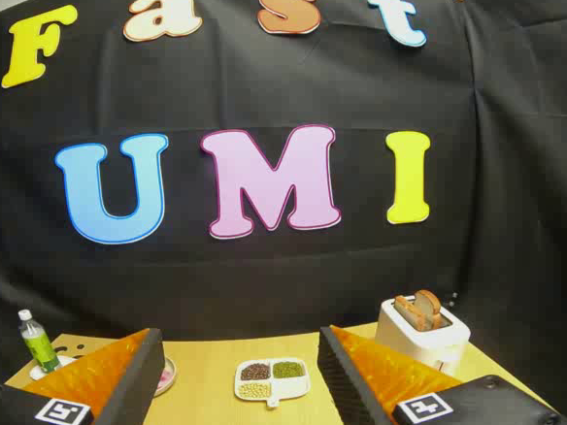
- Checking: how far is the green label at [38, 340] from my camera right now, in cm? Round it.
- Maybe 50 centimeters.
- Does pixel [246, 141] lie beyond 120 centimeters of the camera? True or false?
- False
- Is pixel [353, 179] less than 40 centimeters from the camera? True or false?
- False
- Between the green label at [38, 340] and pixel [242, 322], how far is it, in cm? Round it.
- I get 54 centimeters.
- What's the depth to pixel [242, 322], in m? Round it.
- Depth: 0.82 meters.
